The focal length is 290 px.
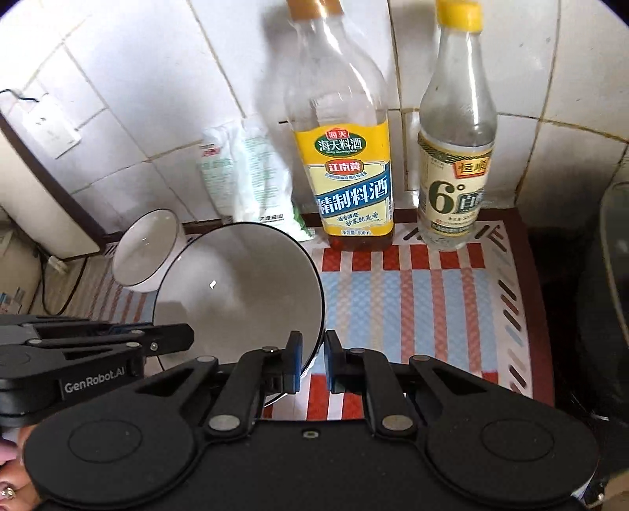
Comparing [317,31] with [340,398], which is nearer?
[317,31]

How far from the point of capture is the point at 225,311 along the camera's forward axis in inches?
7.03

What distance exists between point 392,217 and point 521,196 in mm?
183

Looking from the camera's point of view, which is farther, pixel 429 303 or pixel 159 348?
pixel 429 303

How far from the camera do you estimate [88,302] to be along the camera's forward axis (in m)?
0.401

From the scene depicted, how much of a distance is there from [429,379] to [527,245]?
0.293m

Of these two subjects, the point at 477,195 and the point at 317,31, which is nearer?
the point at 317,31

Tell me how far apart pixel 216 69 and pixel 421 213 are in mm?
241

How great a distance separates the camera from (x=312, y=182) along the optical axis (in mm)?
241

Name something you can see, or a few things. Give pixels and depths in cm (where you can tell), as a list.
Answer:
- smaller ribbed white bowl (148,252): 36.2 cm
- clear yellow-capped bottle (456,157)
- white bag (248,181): 29.4 cm
- wall socket (51,130)
- yellow-labelled bottle (346,165): 21.4 cm
- large white bowl (240,291): 18.0 cm

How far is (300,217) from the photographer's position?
337 mm

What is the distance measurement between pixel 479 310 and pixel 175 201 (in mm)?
403

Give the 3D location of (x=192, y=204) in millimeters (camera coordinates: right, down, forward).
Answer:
(-164, -96, 381)

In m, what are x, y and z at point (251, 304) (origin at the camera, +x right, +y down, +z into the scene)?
(-0.035, 0.020, 0.177)

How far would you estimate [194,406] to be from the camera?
2.60 inches

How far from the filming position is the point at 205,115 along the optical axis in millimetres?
253

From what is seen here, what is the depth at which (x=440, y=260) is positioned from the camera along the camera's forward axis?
0.944 ft

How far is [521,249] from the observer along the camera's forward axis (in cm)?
26.4
